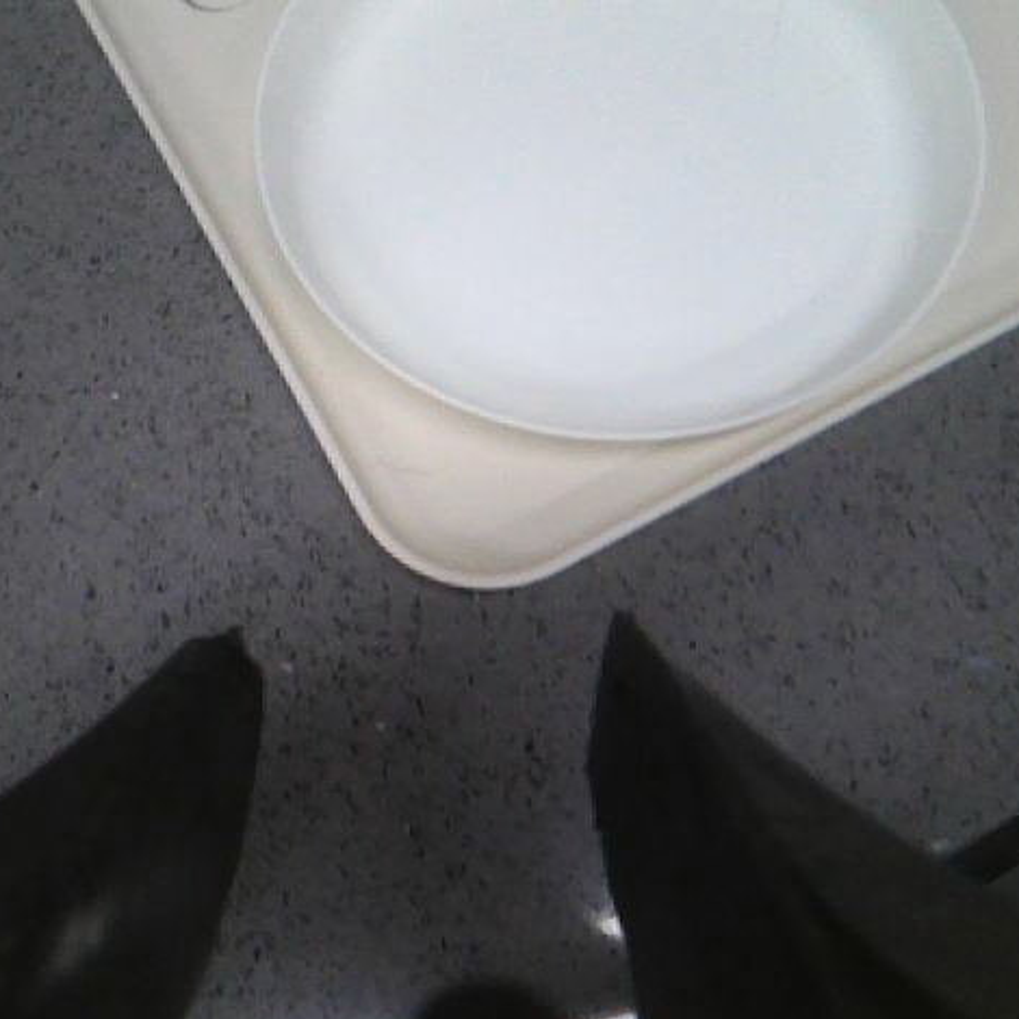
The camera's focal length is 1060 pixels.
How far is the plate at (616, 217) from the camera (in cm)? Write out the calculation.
Actual span ≈ 17.4 cm
Edges: (269, 220), (972, 220)
Span in the image = 972 - 269 = 703 px
Distance from the camera = focal length · actual span / span in the image = 1060 · 17.4 / 703 = 26.2 cm
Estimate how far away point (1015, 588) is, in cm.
24.8
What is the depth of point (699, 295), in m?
0.276
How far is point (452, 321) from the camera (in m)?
0.277
